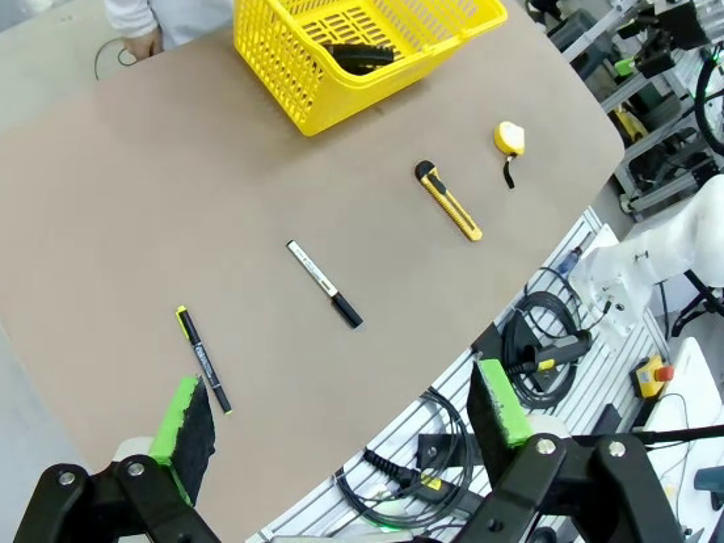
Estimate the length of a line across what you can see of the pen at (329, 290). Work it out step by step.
Actual size ≈ 13.5 cm
Opposite edges: (289, 241), (357, 324)
Size in pixels = √((357 − 289)² + (324 − 241)²) = 107 px
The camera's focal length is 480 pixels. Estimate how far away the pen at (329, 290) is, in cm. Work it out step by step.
Distance from the camera = focal length × actual size ÷ size in pixels = 480 × 13.5 ÷ 107 = 60.6 cm
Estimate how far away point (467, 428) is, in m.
0.73
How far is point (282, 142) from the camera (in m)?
0.65
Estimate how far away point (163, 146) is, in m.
0.59
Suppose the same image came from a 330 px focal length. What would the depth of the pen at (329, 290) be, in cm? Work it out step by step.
Distance from the camera = focal length × actual size ÷ size in pixels = 330 × 13.5 ÷ 107 = 41.6 cm
